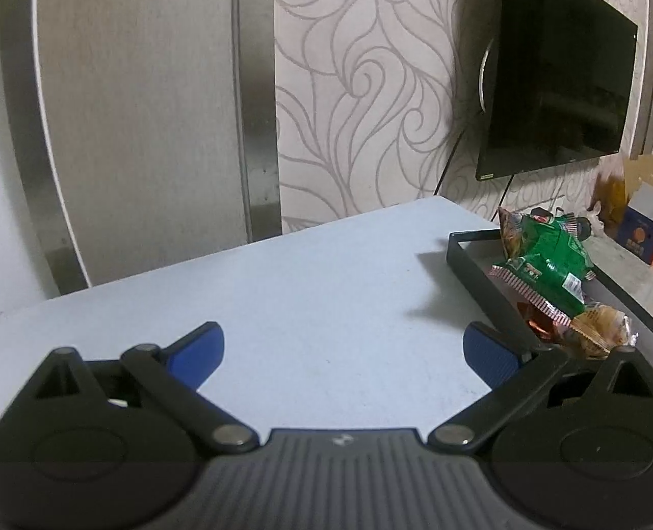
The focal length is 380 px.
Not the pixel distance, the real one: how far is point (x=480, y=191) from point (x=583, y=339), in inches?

27.1 inches

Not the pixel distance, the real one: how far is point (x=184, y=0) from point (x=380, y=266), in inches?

17.0 inches

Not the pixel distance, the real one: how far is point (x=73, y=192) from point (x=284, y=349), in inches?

14.4 inches

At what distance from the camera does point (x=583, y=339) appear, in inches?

11.0 inches

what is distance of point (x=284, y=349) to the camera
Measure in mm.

356 millimetres

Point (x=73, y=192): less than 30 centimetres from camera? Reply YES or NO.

NO

